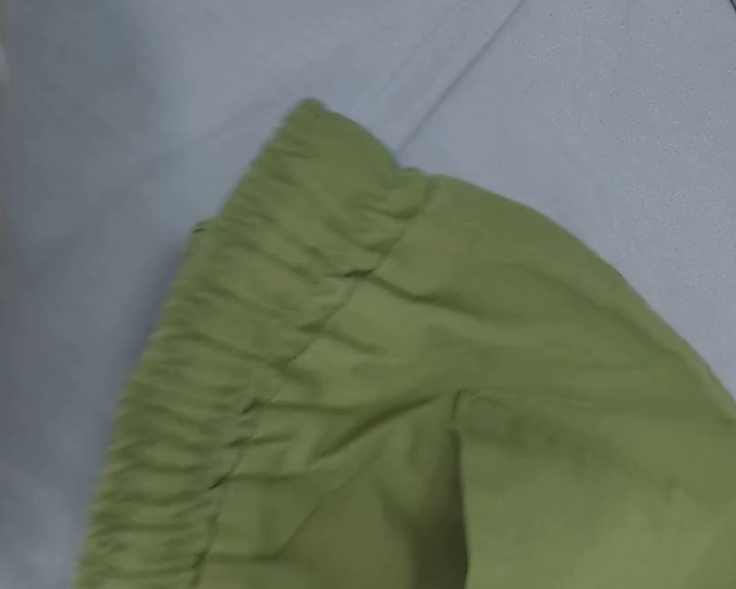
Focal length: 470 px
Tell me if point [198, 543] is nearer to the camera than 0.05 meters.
no
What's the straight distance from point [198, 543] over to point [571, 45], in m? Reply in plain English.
The distance separating point [198, 543] and point [571, 45] is roughly 0.255 meters.
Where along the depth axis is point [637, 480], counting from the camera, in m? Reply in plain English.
The camera sees point [637, 480] at a depth of 0.183 meters.
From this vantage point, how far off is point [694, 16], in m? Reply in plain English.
Point [694, 16] lies at roughly 0.269 meters from the camera.
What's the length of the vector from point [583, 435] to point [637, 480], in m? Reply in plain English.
Measured in 3D, the distance from point [583, 435] to point [637, 480] is 0.043 meters.
